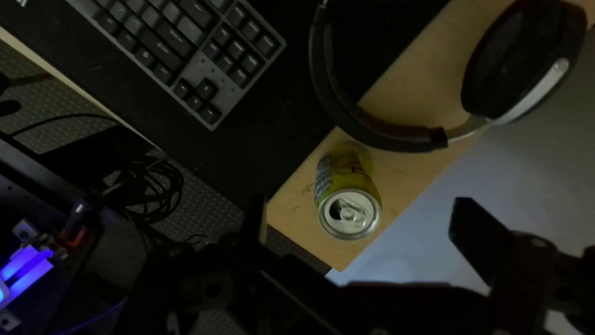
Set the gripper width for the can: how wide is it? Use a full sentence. A gripper closing on the can needs an opening of about 0.055 m.
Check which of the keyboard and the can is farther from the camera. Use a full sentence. In this photo, of the keyboard and the can, the more distant one is the keyboard.
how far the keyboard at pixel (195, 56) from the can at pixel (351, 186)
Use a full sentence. As the crow flies, the keyboard to the can is 0.214 m.
